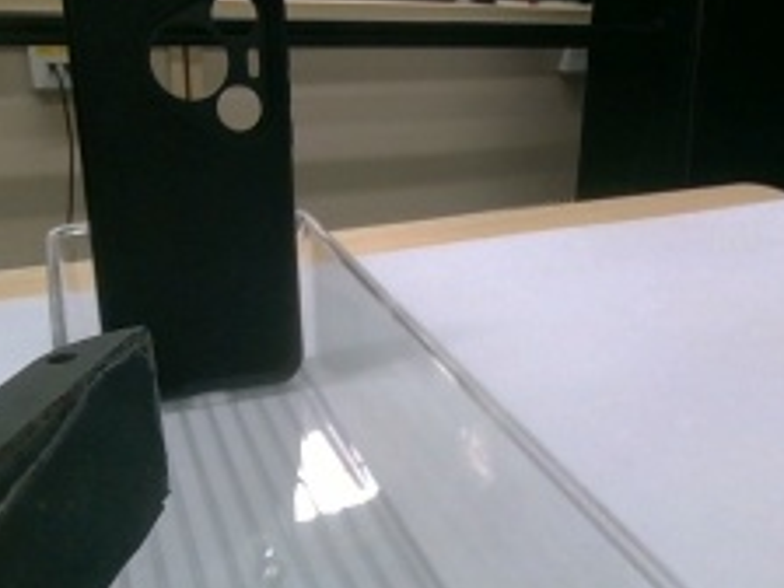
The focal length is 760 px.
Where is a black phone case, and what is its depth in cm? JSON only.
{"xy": [187, 166], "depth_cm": 29.2}
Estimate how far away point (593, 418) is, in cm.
32.6
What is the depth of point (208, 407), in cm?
31.2
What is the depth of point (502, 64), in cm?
185.2
